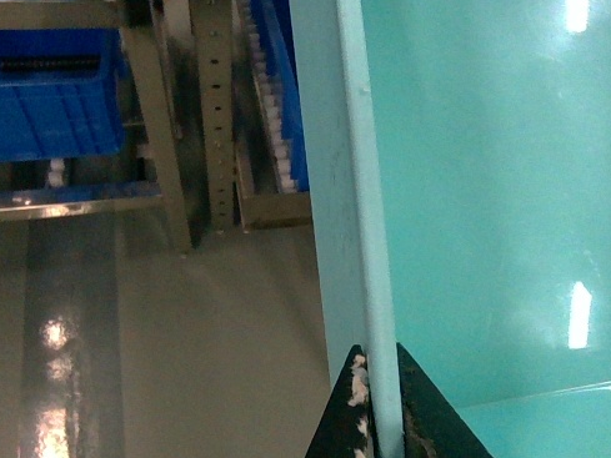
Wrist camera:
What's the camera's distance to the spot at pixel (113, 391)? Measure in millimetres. It's roughly 961 millimetres from the lens.
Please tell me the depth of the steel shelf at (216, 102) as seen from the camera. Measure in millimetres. About 814 millimetres.
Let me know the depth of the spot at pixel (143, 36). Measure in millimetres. 653 millimetres from the camera.
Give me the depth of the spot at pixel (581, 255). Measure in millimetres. Looks like 194 millimetres.
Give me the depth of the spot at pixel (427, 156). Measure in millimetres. Close to 189 millimetres.
